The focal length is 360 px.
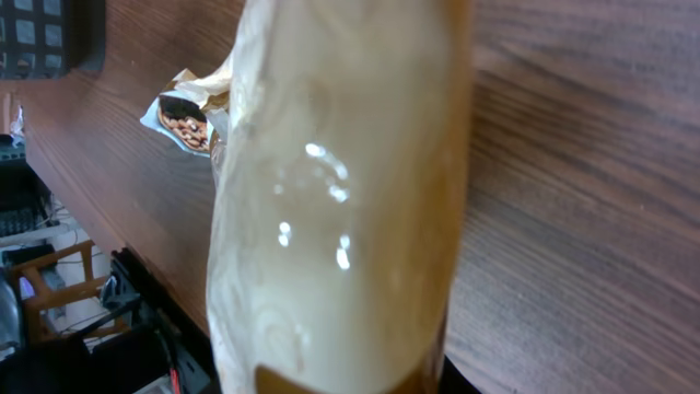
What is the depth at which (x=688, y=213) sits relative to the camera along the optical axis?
0.149 metres

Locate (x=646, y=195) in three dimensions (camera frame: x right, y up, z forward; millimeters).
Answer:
(133, 0, 156)

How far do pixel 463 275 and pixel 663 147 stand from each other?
11.3 centimetres

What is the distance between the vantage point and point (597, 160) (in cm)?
16.4

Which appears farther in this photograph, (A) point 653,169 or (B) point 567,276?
(B) point 567,276

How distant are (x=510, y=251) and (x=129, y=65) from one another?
429 mm

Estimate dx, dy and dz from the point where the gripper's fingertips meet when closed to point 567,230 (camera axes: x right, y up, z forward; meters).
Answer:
(0.110, 0.017, 0.081)

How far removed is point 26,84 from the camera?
61.4 cm

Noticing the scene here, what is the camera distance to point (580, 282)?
0.579 feet

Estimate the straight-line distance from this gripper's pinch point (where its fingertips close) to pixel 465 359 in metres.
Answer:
0.161

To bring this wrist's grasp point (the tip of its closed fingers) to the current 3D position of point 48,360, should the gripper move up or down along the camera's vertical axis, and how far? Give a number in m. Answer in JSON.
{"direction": "down", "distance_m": 0.110}

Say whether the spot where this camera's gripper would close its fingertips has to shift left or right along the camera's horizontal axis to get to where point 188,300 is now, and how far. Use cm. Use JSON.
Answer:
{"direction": "left", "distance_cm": 18.5}

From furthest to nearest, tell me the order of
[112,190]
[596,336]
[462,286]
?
[112,190], [462,286], [596,336]

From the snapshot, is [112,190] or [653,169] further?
[112,190]

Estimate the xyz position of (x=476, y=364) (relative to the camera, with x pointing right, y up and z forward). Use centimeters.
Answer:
(8.0, -10.4, 21.6)

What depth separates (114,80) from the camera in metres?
0.423

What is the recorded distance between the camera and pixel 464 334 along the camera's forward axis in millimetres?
218

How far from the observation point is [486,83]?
0.186 meters

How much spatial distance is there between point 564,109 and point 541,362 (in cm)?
13.0

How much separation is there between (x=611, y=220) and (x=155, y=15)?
411 mm

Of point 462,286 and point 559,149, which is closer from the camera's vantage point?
point 559,149

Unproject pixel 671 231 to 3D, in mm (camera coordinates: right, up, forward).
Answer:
(141, -16, 153)

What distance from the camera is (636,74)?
5.93 inches

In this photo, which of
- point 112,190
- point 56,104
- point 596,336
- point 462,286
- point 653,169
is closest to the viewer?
point 653,169

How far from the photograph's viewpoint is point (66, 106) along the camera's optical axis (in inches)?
20.79

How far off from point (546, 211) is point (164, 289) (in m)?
0.436

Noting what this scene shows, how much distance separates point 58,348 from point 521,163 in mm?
413
